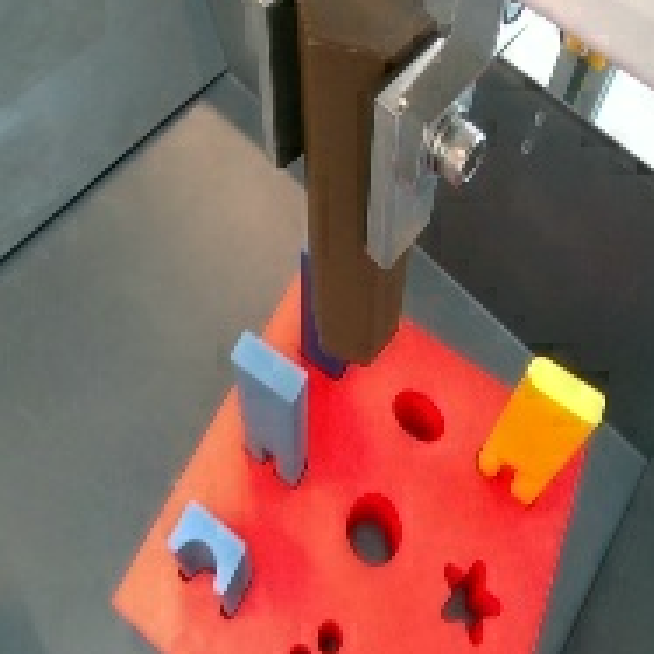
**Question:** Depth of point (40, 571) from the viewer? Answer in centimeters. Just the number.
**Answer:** 39.0

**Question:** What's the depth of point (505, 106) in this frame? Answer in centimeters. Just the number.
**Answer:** 38.5

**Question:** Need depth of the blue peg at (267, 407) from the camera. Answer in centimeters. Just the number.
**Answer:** 30.5

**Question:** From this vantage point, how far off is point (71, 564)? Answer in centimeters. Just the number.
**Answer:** 39.2

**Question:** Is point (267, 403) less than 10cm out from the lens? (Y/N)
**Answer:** N.

